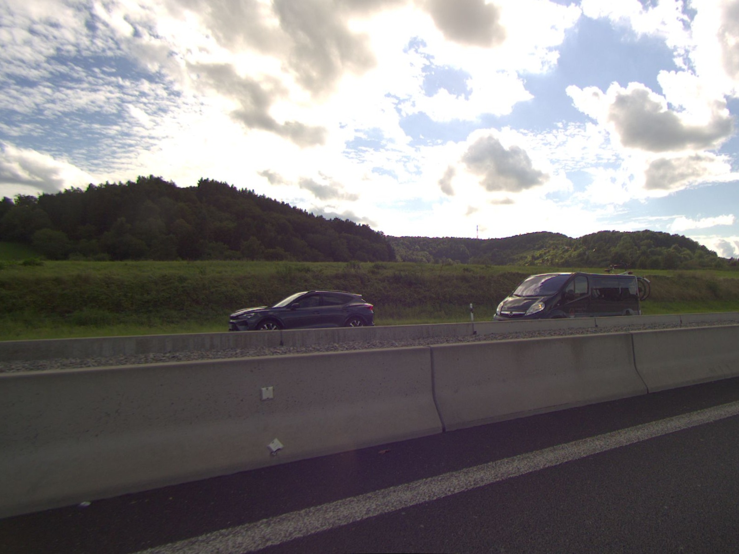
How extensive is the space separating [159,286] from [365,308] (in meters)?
12.5

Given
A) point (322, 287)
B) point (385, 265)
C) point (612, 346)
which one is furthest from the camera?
point (385, 265)

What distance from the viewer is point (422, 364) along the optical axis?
4619 millimetres

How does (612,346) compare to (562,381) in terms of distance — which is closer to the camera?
(562,381)

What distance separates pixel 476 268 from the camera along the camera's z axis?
35.3 meters

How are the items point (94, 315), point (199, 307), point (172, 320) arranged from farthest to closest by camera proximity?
point (199, 307) → point (172, 320) → point (94, 315)

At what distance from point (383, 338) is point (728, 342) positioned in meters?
6.19

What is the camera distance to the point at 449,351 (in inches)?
188

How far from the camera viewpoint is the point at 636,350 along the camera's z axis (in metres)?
6.34

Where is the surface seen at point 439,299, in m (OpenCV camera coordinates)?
(4.47, 1.38, 28.40)

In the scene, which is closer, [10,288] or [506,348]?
[506,348]

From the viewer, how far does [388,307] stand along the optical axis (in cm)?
1486

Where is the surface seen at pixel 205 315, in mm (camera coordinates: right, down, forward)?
(-7561, 1729, 21655)

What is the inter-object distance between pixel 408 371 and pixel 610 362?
3.28 m

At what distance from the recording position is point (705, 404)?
17.6 feet

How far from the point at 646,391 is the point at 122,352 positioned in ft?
22.2

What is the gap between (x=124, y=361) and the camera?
4.79 meters

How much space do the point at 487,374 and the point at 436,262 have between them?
32.5 meters

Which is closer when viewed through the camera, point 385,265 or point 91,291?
point 91,291

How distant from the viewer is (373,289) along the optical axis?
87.6 feet

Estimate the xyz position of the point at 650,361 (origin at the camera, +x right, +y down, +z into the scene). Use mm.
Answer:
(4121, 1189, 6399)

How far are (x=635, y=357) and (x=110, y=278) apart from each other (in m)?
22.2

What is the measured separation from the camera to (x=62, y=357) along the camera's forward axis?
524cm
